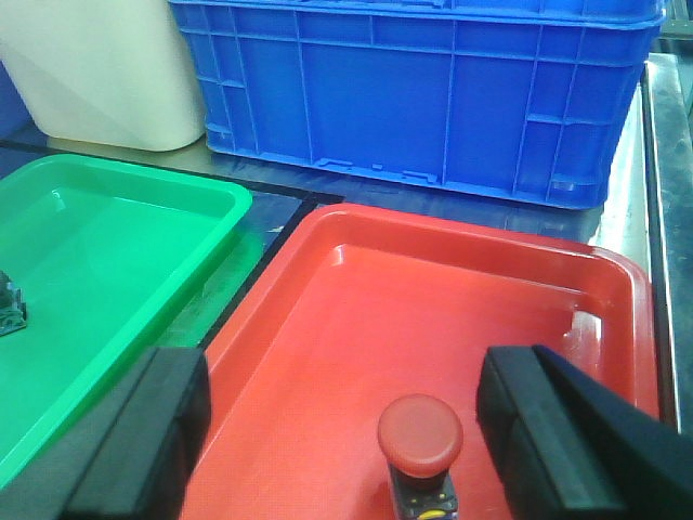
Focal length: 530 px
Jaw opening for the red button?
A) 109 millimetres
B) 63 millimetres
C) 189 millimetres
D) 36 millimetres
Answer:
D
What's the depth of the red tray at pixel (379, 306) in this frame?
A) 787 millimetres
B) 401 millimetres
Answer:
B
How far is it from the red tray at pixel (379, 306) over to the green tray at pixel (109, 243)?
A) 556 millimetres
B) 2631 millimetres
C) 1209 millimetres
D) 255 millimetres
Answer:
D
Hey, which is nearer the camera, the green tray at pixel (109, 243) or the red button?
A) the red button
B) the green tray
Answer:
A
